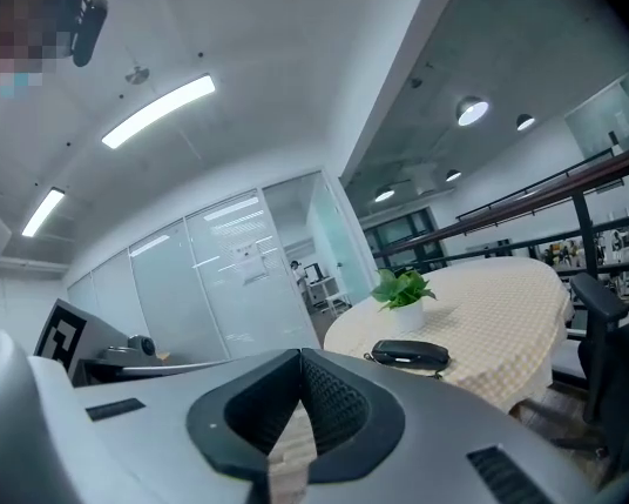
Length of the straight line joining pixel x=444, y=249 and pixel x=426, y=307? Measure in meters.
6.60m

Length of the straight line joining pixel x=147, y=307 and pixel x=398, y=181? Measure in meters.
6.07m

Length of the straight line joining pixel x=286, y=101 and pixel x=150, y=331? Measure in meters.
3.79m

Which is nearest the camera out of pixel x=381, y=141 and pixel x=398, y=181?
pixel x=381, y=141

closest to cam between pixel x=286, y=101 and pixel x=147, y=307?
pixel x=147, y=307

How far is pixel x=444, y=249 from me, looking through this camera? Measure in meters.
5.69m

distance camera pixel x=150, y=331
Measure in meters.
1.72m

